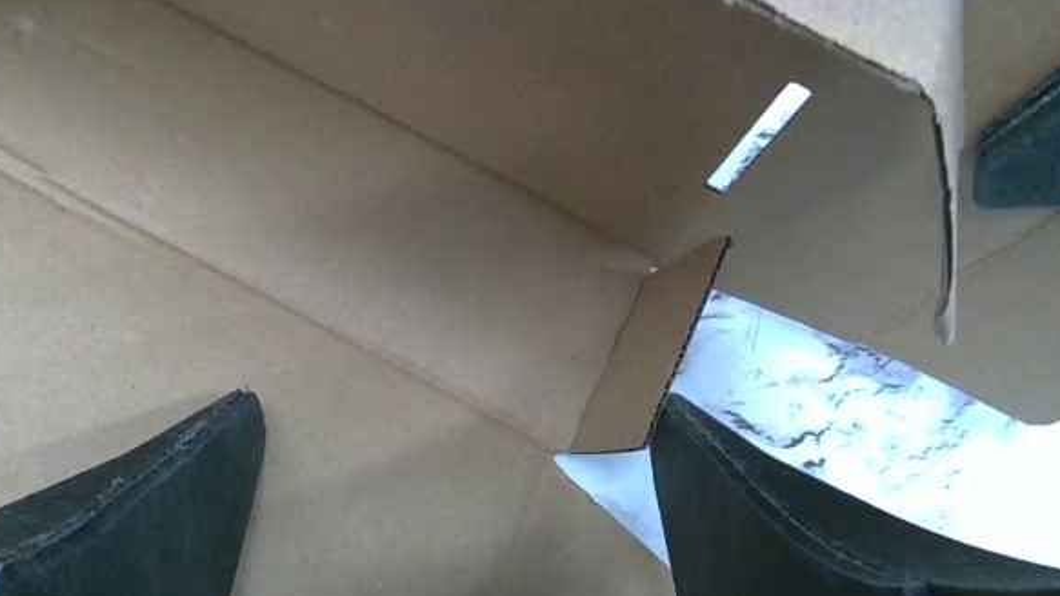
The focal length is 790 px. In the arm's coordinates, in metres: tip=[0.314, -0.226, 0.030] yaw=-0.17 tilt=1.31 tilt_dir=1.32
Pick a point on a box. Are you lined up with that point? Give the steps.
Box: at (277, 129)
Where the gripper would land, going straight down: (432, 430)
Gap right in the picture ~ -0.038 m
Gap up in the picture ~ 0.066 m
Picture right, in the arm's axes = (cos(yaw), sin(yaw)) = (cos(-0.17), sin(-0.17)) = (0.986, -0.169)
Picture up, in the arm's axes = (-sin(yaw), cos(yaw)) = (0.169, 0.986)
Move = gap right * picture right + gap up * picture up = -0.038 * (0.986, -0.169) + 0.066 * (0.169, 0.986) = (-0.026, 0.071) m
New position = tip + move = (0.314, -0.226) + (-0.026, 0.071) = (0.288, -0.155) m
Distance to move = sqrt((-0.026)**2 + 0.071**2) = 0.076 m
Lined up (within 0.02 m)? 0.076 >= 0.02, so no
